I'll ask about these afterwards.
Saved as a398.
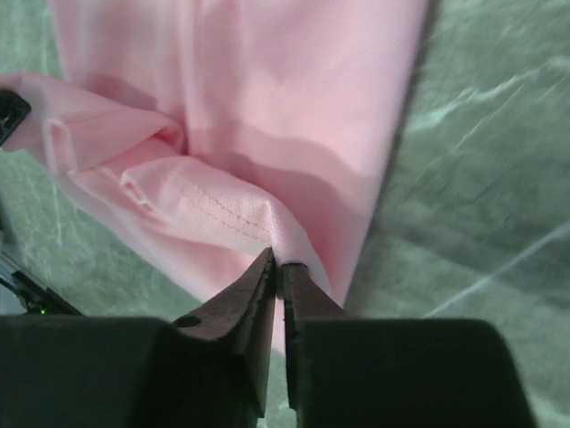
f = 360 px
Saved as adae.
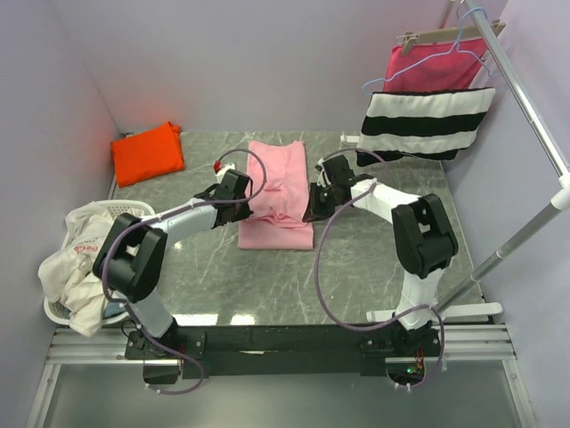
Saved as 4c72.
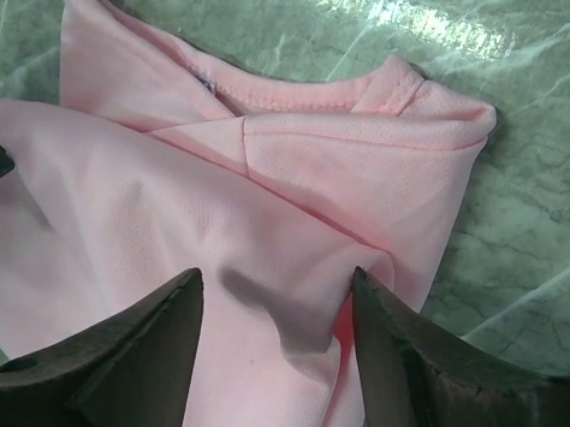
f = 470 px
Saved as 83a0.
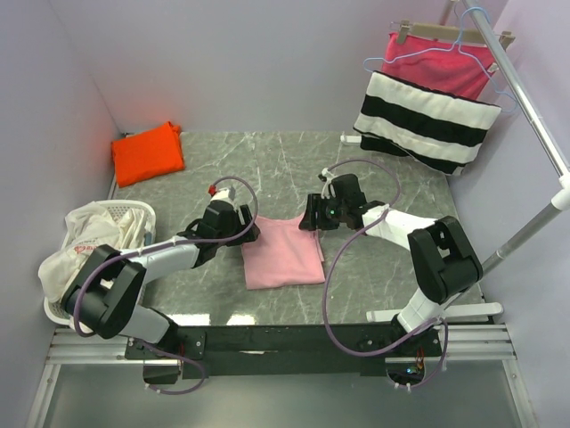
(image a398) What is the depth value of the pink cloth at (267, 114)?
By my estimate, the pink cloth at (267, 114) is 16.0 cm from the camera.
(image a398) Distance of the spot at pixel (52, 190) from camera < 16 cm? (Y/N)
N
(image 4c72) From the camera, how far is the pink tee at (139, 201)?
The image puts the pink tee at (139, 201) at a depth of 17.9 cm.
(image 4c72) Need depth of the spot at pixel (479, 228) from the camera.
The spot at pixel (479, 228) appears at a camera distance of 15.9 cm.
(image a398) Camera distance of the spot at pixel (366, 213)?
The spot at pixel (366, 213) appears at a camera distance of 15.5 cm.
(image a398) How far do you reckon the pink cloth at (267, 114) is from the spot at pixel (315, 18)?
As the crow flies, the pink cloth at (267, 114) to the spot at pixel (315, 18) is 4.5 cm.
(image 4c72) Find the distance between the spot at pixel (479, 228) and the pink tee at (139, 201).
Measured in 3D, the distance from the spot at pixel (479, 228) to the pink tee at (139, 201) is 12.3 cm.
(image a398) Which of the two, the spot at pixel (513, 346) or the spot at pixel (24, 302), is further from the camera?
Of the two, the spot at pixel (513, 346) and the spot at pixel (24, 302), the farther is the spot at pixel (24, 302).
